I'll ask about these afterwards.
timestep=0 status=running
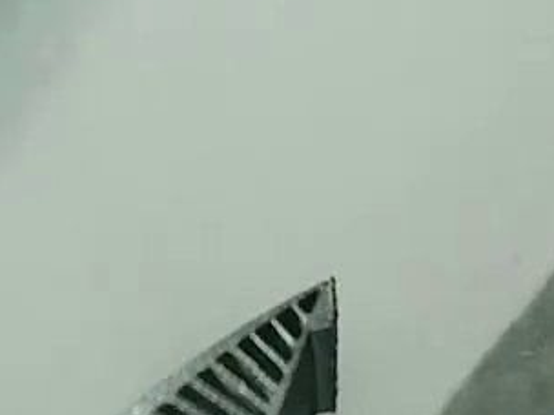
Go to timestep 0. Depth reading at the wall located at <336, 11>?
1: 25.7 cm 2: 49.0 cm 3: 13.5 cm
1

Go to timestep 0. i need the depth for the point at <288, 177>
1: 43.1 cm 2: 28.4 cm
2

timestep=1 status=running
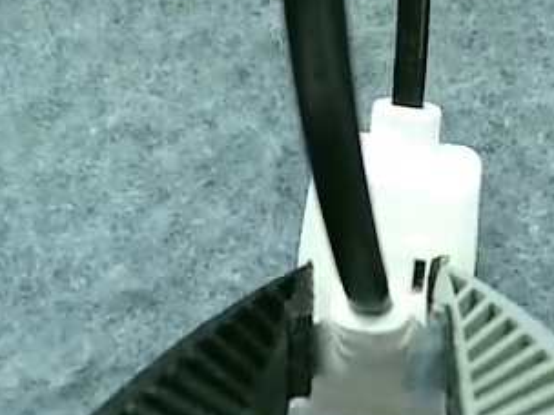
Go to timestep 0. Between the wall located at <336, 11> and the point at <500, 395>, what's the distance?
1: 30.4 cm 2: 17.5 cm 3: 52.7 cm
2

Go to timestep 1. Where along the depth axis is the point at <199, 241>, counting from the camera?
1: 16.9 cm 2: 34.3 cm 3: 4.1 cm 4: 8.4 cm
1

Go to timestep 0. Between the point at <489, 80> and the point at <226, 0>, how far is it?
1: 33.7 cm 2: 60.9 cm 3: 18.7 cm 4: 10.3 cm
4

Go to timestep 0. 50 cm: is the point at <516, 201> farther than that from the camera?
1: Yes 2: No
2

